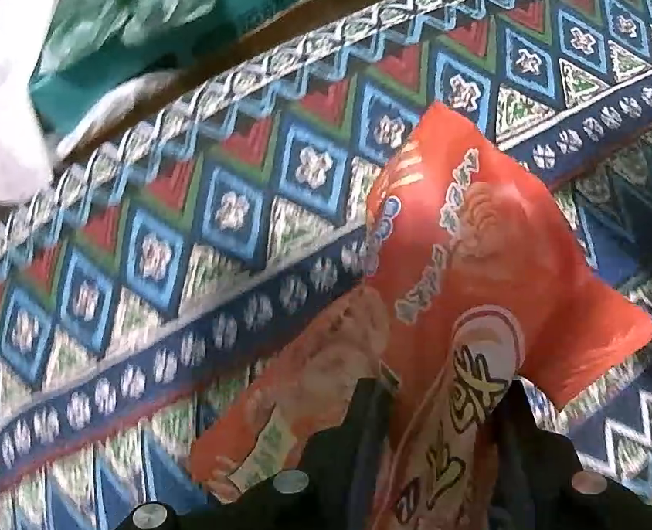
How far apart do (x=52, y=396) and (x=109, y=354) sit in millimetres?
33

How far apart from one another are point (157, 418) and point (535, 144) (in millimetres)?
184

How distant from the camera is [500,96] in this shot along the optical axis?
185mm

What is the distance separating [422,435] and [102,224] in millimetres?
156

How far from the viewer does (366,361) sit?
117 millimetres

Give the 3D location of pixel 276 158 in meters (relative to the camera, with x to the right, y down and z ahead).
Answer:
(-0.021, -0.042, 0.188)

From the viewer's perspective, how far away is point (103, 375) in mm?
169

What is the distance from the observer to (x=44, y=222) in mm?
190

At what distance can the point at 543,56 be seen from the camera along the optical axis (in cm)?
18.6

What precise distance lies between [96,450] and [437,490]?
0.424ft

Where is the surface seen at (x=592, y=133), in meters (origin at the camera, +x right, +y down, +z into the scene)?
(0.112, -0.058, 0.175)

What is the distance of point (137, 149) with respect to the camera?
0.19m

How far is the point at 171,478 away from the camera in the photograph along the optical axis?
152 mm

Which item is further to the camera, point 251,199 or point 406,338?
point 251,199

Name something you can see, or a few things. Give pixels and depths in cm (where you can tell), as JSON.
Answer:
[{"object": "patterned tablecloth", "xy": [253, 183], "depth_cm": 18.7}, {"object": "white bag", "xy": [6, 44]}]

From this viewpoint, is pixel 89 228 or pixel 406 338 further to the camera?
pixel 89 228

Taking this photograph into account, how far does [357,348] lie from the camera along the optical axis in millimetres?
119

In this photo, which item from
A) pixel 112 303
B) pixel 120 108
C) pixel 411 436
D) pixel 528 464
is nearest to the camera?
pixel 528 464
